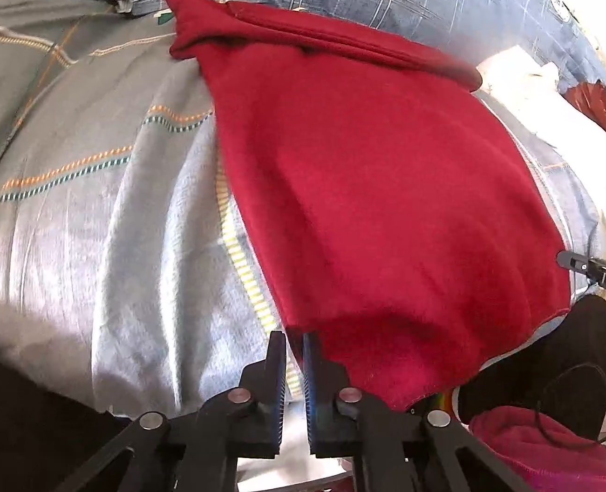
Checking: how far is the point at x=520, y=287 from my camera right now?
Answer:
153 mm
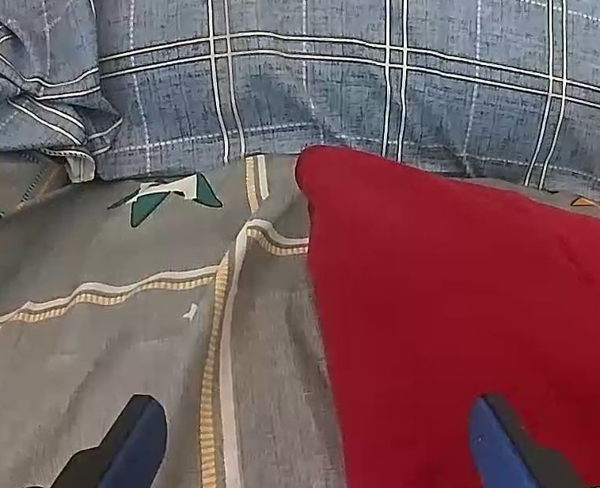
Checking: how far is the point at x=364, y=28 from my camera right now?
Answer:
369 mm
